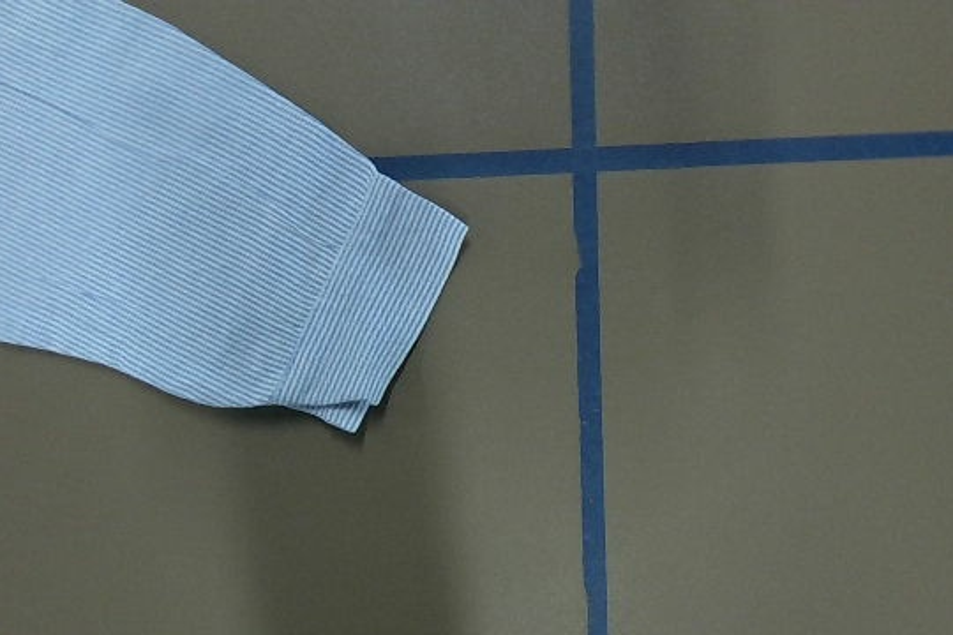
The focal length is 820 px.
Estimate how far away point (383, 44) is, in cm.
33.5
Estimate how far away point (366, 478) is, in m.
0.352
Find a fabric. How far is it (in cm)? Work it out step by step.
Pixel: (166, 228)
Endpoints: (135, 376), (227, 63)
Apparent size = sqrt((227 - 135)^2 + (376 - 63)^2) = 326 px
Real size: about 13.6 cm
Distance = focal length * real size / apparent size = 820 * 13.6 / 326 = 34.2 cm
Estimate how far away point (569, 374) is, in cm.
34.5
